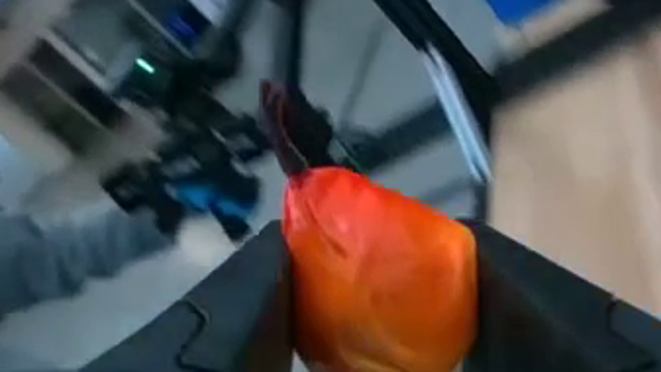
Q: The spot at pixel [183, 108] to the spot at pixel [254, 329], how far in centimetres? Reply in plain English.
A: About 63.1 cm, straight-line.
Q: Who's closer to the camera, the spot at pixel [479, 14] or the spot at pixel [254, 329]? Reply in plain English.
A: The spot at pixel [254, 329] is nearer the lens.
Q: Guess how far the spot at pixel [350, 359] is from the lens. Give it in centimetres. Reply in plain English.
A: Estimated at 8.8 cm.
Q: Can you tell how far the spot at pixel [561, 85] is from the camera in centimetres? Reply in plain English.
A: Estimated at 69.2 cm.
Q: What is the distance between the spot at pixel [538, 316] and the spot at pixel [479, 14], measured point to point in centimetres? Reply in plain English.
A: I'd say 328.6 cm.
Q: Report the depth value at the spot at pixel [420, 257]. Give it in centimetres. Reply in plain English.
A: 8.8 cm or so.
Q: What is the depth value of the spot at pixel [183, 108] in centimetres? Reply in plain English.
A: Depth: 67.3 cm.
